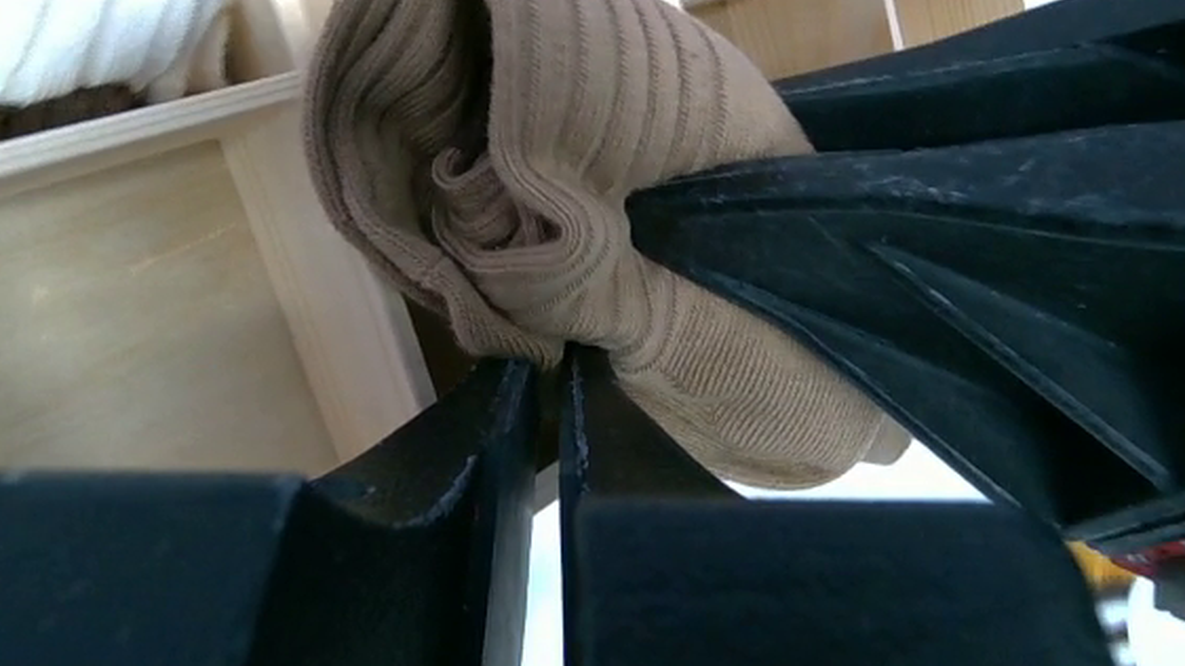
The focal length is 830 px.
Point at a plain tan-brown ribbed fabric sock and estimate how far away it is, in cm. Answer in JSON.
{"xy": [500, 89], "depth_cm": 10.1}
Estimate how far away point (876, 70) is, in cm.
11.7
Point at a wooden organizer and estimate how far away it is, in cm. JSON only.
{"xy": [140, 291], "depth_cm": 15.0}
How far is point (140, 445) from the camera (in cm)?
15.0
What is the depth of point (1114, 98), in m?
0.100
